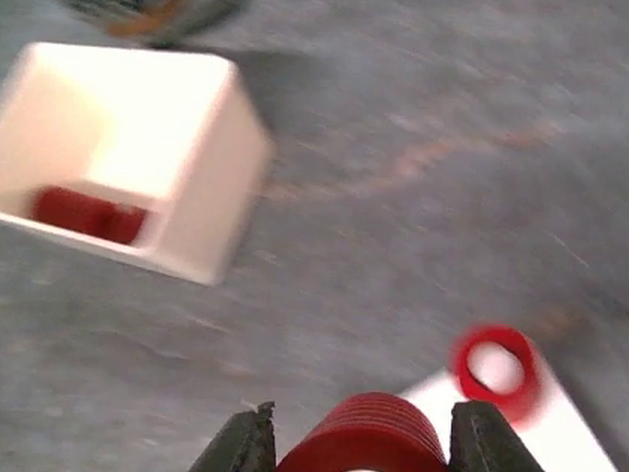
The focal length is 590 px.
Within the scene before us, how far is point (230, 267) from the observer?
0.330 meters

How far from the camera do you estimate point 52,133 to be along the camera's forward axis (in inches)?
14.35

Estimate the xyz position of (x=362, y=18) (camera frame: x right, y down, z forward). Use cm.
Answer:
(3.1, -13.6, 36.7)

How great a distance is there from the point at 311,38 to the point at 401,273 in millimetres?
173

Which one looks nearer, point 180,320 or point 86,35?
point 180,320

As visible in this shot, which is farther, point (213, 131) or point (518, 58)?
point (518, 58)

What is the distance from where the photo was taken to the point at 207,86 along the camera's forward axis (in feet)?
1.046

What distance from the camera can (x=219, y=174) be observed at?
30.1cm

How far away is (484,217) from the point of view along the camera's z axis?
0.947 feet

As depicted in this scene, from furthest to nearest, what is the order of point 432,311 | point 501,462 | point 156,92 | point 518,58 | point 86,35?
point 86,35 → point 156,92 → point 518,58 → point 432,311 → point 501,462

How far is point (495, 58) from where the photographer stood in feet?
1.055

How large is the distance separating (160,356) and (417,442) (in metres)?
0.260

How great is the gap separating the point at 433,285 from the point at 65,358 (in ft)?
0.710

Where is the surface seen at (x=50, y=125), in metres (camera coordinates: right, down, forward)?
(-0.160, -0.067, 0.364)

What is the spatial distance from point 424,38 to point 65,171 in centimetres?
23.7

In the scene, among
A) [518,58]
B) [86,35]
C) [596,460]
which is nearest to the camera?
[596,460]

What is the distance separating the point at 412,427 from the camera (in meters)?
0.094

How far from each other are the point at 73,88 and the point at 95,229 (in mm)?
93

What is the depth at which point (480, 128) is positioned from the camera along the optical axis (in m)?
0.308

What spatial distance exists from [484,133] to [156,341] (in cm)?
21.2

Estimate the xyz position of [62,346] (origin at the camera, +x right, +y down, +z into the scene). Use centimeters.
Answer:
(-14.7, 6.5, 35.0)

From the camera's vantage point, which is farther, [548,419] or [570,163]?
[570,163]

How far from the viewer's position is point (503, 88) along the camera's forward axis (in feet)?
1.026
